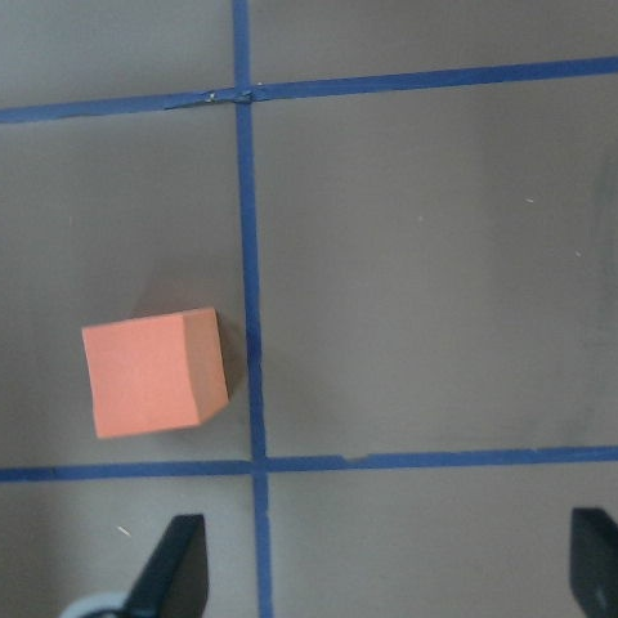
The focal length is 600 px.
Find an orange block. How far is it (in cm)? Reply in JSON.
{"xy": [155, 367], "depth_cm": 32.3}
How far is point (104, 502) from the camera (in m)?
0.39
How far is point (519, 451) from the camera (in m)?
0.37
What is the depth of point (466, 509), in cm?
37.8
